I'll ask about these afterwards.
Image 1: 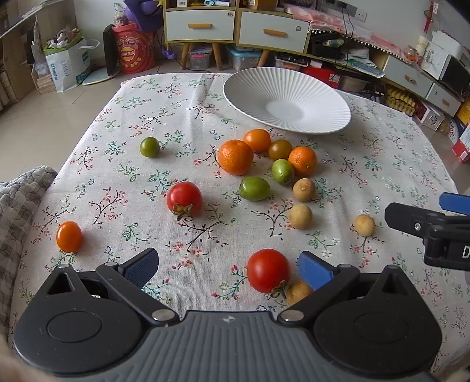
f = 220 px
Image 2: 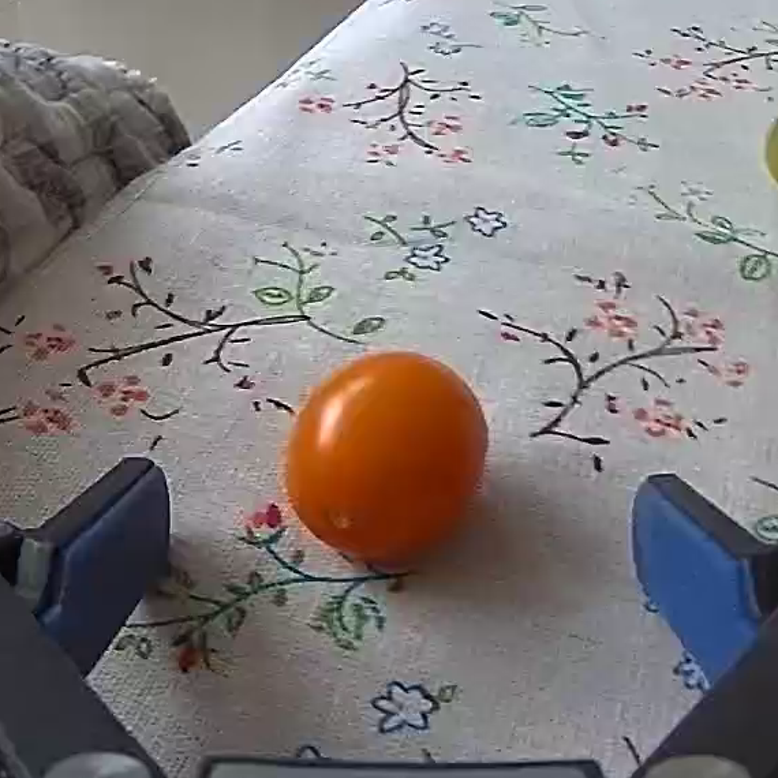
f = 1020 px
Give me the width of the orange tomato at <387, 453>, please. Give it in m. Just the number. 0.031
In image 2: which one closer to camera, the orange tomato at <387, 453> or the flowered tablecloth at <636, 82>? orange tomato
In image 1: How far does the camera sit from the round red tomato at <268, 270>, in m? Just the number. 0.172
